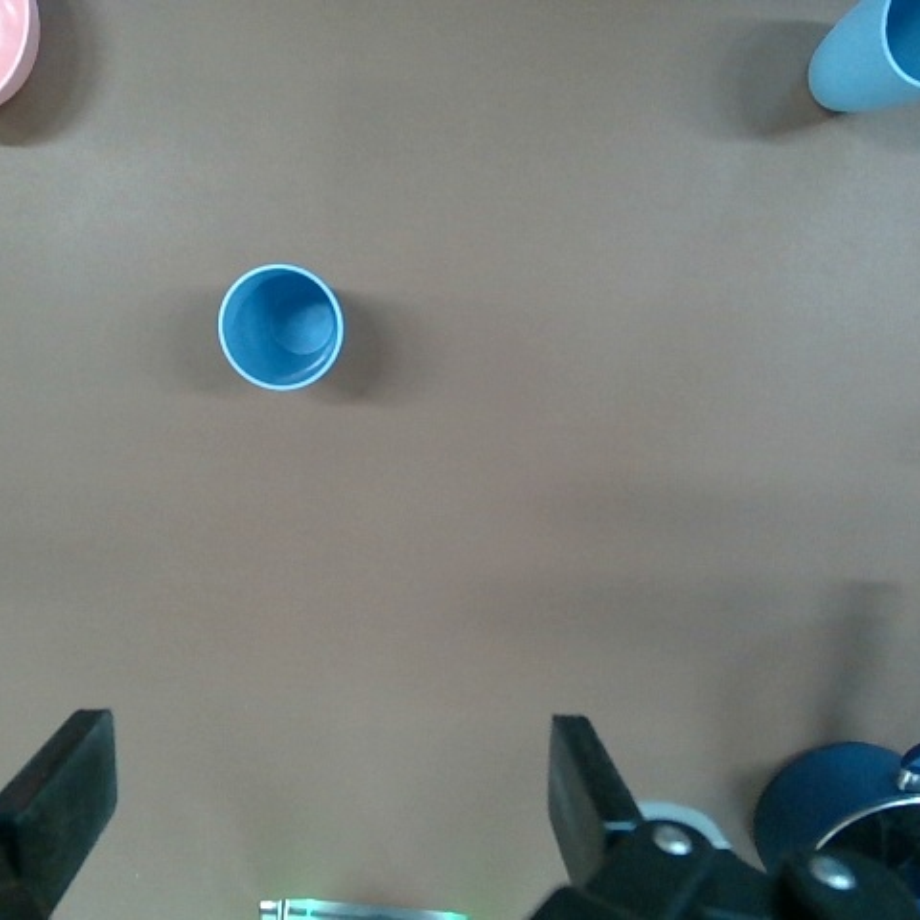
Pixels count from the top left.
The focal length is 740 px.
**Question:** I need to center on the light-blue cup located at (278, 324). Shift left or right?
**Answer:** Left.

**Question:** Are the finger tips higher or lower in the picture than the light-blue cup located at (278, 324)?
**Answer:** Lower.

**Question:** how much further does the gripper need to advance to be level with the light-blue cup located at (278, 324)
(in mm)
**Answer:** 420 mm.

